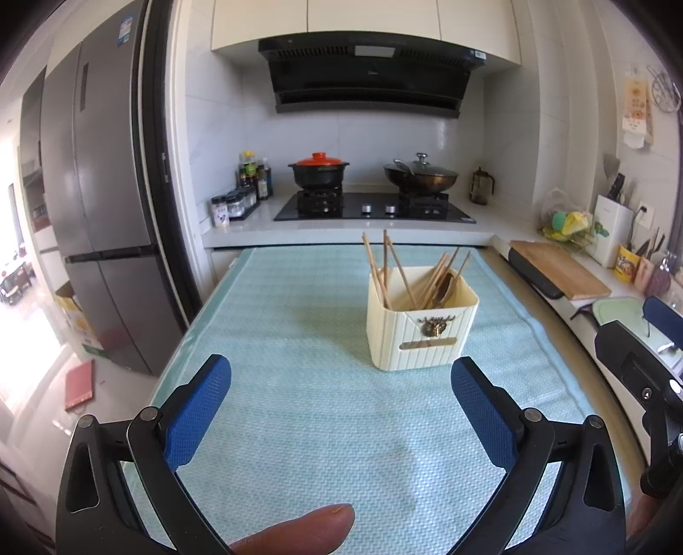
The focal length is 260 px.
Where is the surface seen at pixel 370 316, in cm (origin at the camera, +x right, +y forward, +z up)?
(5.2, 43.7, -5.7)

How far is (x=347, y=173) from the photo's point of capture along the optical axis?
4.084 ft

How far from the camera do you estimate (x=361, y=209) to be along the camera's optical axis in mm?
975

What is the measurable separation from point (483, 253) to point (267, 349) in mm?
734

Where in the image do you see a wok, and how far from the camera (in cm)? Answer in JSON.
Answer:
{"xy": [420, 177], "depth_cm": 88.1}

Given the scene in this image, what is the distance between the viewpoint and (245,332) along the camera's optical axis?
489 mm

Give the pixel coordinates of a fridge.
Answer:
[103, 221]

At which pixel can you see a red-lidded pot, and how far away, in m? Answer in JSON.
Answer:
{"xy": [318, 171], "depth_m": 0.935}

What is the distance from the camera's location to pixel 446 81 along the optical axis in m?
0.841

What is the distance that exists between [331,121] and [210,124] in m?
0.590

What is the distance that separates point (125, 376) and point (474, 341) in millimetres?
1778

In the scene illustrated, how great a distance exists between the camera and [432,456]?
272mm

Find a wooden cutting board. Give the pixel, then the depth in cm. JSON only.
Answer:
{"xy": [554, 273], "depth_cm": 51.7}

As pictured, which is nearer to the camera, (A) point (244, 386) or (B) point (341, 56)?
(A) point (244, 386)

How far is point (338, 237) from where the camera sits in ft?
2.679

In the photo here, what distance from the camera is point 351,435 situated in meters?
0.311

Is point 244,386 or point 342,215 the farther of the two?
point 342,215

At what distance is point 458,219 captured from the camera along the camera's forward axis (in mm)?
900

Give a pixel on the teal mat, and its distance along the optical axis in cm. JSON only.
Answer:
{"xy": [299, 384], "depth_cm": 38.8}

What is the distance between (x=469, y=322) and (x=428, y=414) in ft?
0.494

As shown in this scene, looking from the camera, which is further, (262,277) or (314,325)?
(262,277)

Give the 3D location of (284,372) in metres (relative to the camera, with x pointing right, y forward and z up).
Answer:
(-0.090, 0.411, -0.147)

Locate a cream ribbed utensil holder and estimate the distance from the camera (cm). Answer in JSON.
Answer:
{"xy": [420, 332], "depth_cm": 36.3}
